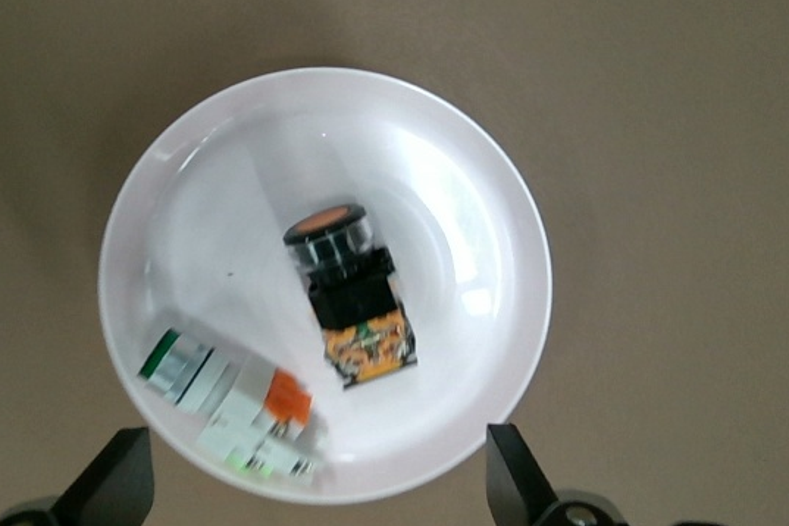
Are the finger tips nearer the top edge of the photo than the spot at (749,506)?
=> Yes.
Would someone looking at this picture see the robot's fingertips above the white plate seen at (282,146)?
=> No.
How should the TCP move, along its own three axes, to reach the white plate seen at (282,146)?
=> Left by 0.018m, up by 0.085m and forward by 0.080m.
